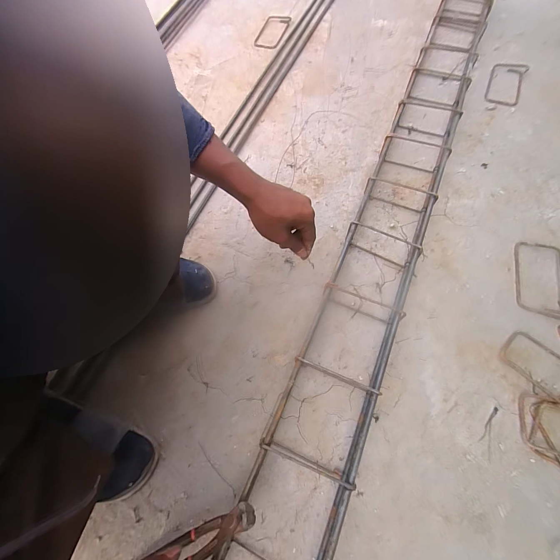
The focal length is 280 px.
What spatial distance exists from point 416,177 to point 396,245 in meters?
0.206

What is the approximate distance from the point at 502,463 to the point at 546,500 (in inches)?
2.63

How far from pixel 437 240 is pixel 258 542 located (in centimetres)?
63.6

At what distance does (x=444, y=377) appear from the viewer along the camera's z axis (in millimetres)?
497

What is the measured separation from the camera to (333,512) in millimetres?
419

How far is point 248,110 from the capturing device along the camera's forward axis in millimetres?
809

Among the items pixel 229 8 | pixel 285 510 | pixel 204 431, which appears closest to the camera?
pixel 285 510

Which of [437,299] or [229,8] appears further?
[229,8]

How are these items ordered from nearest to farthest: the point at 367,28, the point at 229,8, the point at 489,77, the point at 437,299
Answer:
the point at 437,299, the point at 489,77, the point at 367,28, the point at 229,8

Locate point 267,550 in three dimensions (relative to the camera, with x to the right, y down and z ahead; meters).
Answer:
(-0.019, 0.399, 0.415)

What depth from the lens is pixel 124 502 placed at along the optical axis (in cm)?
44.7

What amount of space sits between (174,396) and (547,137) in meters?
1.070

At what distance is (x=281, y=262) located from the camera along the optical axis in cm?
61.1

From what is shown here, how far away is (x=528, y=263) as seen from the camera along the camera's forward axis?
0.577 meters

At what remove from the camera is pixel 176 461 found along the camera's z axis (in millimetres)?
468

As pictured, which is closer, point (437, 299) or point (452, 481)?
point (452, 481)

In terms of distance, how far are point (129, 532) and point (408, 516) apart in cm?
42.4

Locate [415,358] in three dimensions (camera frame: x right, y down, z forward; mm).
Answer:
(247, 144, 514)

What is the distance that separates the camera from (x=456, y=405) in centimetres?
47.8

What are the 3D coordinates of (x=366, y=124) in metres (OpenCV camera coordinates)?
(0.235, -0.424, 0.766)

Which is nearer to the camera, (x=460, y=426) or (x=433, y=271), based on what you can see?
(x=460, y=426)

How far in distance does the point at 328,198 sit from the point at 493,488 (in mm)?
605

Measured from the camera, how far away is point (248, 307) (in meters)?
0.574
